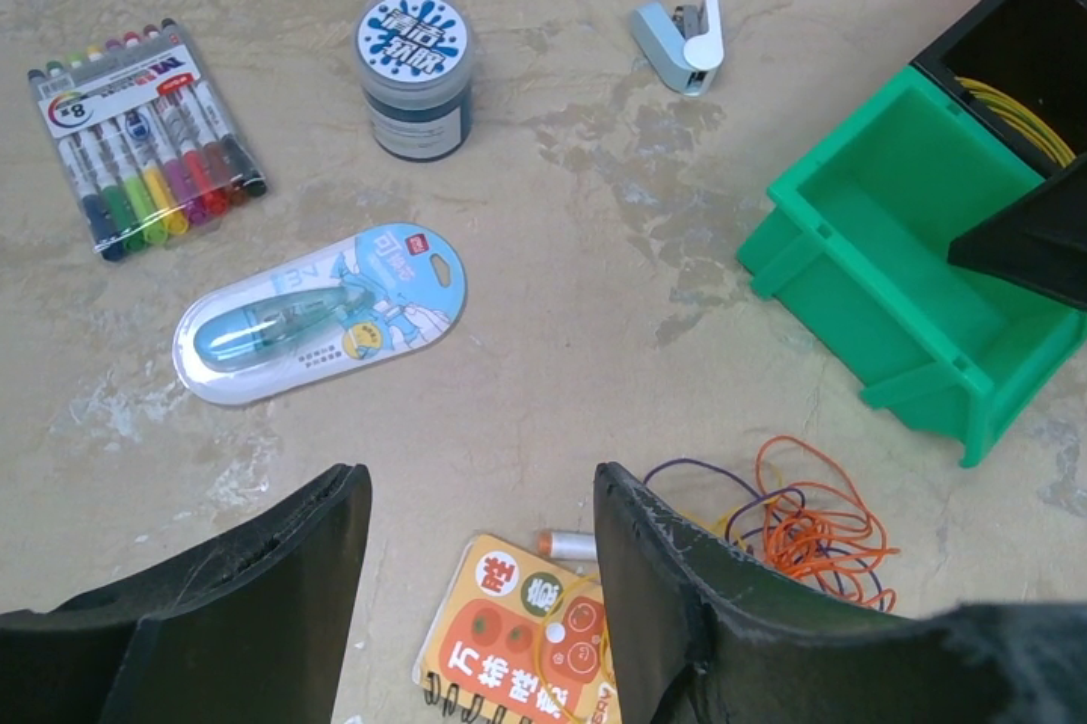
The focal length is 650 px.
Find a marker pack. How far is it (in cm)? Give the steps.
Position in the image: (150, 144)
Endpoints: (65, 169), (222, 105)
Size in the image = √((222 - 65)² + (169 - 105)²) = 170 px
Actual size ≈ 9.7 cm
Distance = focal length · actual size / size in the image = 650 · 9.7 / 170 = 37.1 cm
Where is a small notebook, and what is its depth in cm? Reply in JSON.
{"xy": [479, 679], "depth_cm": 31.7}
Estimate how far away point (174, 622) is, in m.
0.062
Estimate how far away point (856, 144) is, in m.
0.363
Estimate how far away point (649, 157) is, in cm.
41.4
